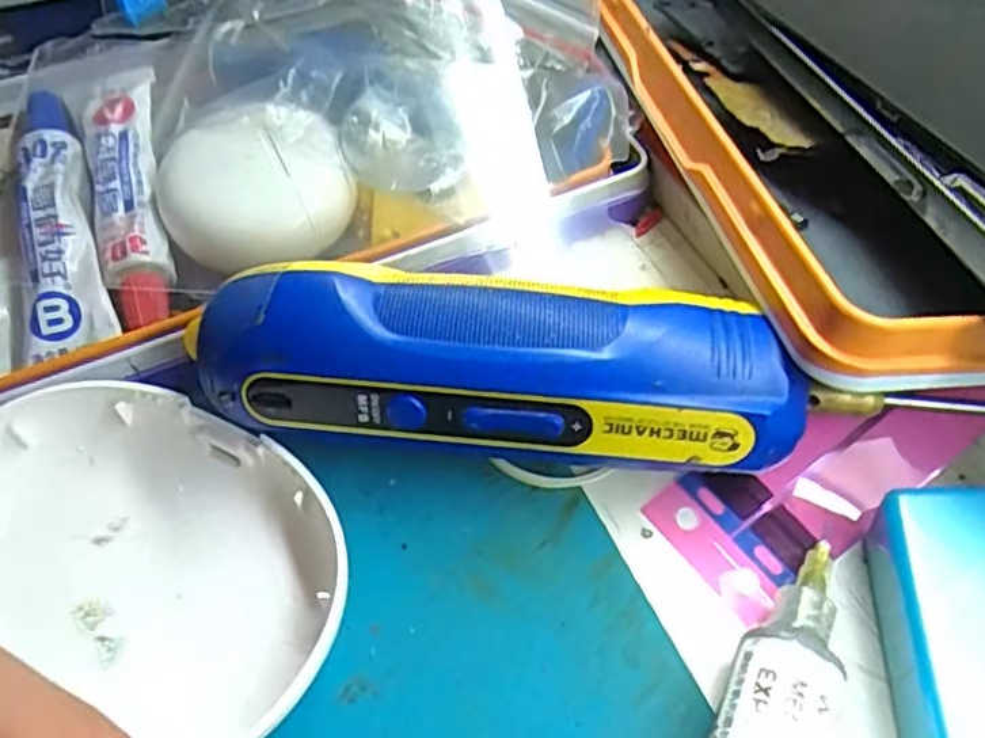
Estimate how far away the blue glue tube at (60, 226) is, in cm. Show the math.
Endpoints: (45, 90), (57, 356)
Real span ≈ 6.4 cm
Apparent span = sqrt((57 - 45)^2 + (356 - 90)^2) = 266 px
Focal length ≈ 800 px
Depth = focal length * real span / apparent span = 800 * 6.4 / 266 = 19.2 cm
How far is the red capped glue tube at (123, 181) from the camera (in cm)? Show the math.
Endpoints: (116, 73), (144, 326)
Real span ≈ 6.2 cm
Apparent span = sqrt((144 - 116)^2 + (326 - 73)^2) = 255 px
Depth = focal length * real span / apparent span = 800 * 6.2 / 255 = 19.5 cm
